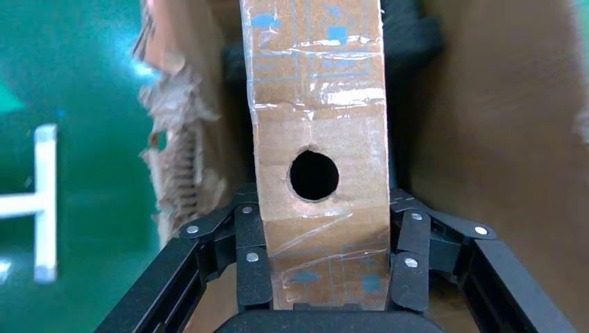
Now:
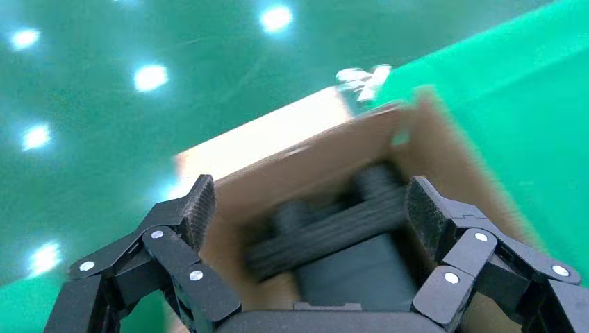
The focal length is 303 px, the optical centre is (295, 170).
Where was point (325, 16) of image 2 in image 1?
out of view
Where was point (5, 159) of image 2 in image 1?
out of view
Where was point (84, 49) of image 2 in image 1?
out of view
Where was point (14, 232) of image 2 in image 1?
out of view
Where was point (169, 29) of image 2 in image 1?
out of view
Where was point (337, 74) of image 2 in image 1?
out of view
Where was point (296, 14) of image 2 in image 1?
out of view
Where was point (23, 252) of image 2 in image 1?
out of view
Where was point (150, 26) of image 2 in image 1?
out of view
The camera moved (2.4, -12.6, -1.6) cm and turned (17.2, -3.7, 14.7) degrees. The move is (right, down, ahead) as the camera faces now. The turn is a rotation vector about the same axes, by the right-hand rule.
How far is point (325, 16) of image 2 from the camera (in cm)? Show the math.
Match in image 1: out of view, so can't triangulate
Depth ≈ 52.6 cm
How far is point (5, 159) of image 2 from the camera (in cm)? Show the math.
Match in image 1: out of view, so can't triangulate
Depth ≈ 51.8 cm
